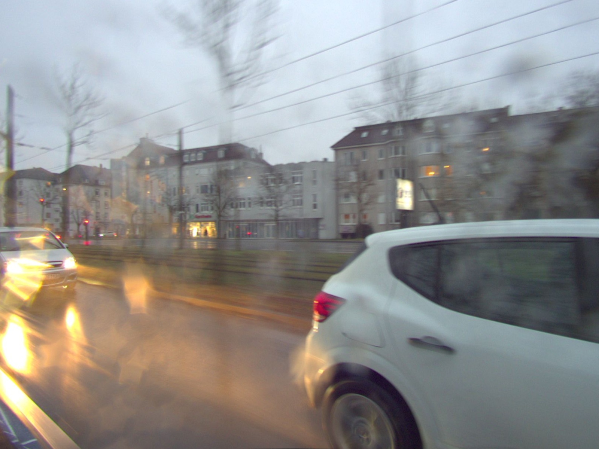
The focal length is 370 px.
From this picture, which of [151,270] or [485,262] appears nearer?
[485,262]

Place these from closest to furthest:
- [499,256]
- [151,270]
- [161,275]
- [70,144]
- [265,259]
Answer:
[499,256]
[161,275]
[151,270]
[70,144]
[265,259]

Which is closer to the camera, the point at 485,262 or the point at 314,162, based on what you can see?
the point at 485,262

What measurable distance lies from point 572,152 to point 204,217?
5698cm

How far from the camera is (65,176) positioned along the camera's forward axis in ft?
46.9

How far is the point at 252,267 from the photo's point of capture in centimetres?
1344

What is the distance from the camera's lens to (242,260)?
1694 cm

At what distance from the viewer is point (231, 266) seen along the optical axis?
1389 centimetres

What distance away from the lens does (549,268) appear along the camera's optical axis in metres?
1.68

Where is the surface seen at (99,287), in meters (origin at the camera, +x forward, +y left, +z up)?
(9.76, 5.27, -1.61)

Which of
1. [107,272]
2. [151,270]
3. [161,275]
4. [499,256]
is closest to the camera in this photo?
[499,256]

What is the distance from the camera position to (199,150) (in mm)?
73868

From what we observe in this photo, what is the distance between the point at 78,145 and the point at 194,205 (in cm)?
5654

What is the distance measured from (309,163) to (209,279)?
148ft

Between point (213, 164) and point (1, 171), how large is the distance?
4686 centimetres

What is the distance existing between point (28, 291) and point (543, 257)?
35.6 ft

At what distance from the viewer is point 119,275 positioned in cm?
1089

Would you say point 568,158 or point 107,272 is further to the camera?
point 568,158

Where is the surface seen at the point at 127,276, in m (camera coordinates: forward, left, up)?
(10.32, 4.78, -1.40)

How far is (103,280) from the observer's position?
9.84m

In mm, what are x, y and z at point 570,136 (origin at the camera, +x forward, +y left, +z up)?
(21709, -15589, 4925)

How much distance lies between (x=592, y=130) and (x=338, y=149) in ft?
112

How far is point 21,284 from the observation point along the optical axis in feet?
29.8
